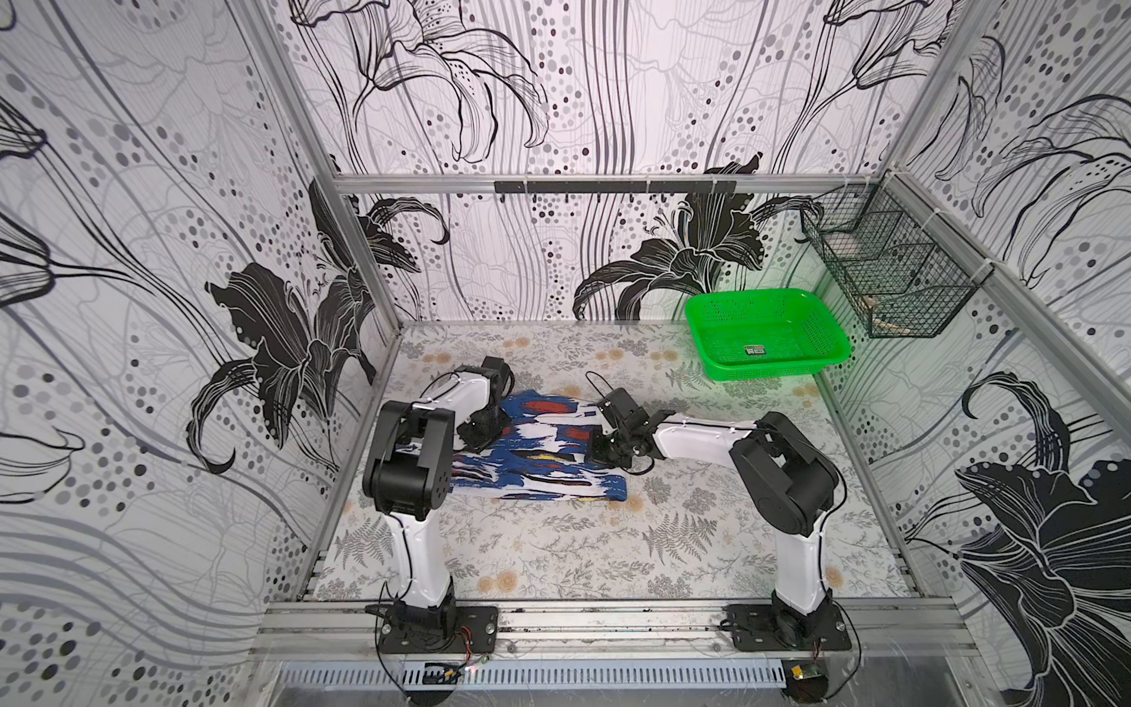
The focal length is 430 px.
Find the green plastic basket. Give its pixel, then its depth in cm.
(734, 339), 118.5 cm
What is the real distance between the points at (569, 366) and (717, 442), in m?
0.60
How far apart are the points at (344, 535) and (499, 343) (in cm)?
57.6
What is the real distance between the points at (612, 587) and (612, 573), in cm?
2.5
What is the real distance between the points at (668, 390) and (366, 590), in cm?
77.2
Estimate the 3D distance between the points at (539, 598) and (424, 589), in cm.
25.3
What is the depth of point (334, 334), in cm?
98.5
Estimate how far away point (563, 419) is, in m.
1.00
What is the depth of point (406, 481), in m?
0.53
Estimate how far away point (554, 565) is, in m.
0.83
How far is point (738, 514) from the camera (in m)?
0.89
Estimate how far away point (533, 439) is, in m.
0.97
